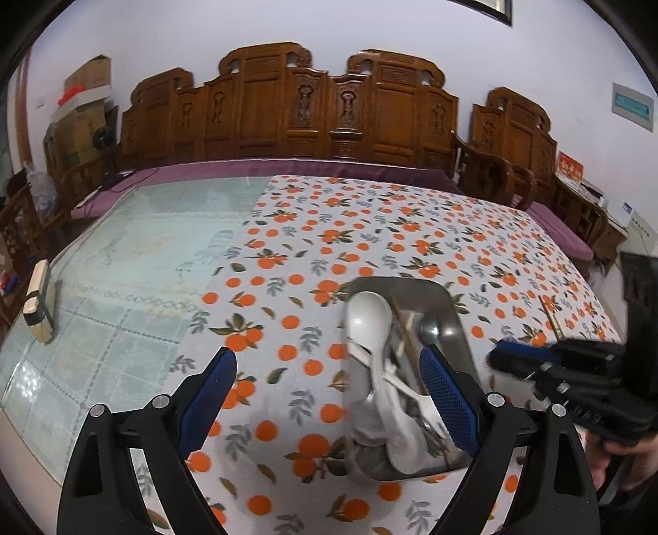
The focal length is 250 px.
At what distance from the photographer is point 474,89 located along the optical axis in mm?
928

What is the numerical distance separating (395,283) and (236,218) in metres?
0.34

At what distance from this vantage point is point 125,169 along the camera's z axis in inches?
46.85

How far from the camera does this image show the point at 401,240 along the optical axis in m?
0.44

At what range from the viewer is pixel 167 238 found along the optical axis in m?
0.42

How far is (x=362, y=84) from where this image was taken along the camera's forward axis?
3.254 ft

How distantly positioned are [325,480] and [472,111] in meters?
1.61

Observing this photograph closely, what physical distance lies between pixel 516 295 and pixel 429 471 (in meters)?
0.34

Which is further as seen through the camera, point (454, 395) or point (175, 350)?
point (175, 350)

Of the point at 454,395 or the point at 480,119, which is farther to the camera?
the point at 480,119

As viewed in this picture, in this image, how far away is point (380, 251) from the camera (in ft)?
1.34

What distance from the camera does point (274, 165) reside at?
3.494 ft

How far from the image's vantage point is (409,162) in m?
1.16

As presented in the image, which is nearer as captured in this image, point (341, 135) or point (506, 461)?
point (506, 461)

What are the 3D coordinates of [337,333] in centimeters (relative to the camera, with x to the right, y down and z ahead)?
(1.1, 6.1, 28.5)

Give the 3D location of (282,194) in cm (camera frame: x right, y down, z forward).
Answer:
(-10.6, -19.8, 55.7)

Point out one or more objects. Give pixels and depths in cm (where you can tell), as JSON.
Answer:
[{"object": "orange-patterned tablecloth", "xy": [370, 231], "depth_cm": 45.5}, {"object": "steel spoon", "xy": [430, 329], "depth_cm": 28.1}, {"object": "wooden block", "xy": [39, 301]}]

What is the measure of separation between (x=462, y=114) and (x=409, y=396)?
148.2cm
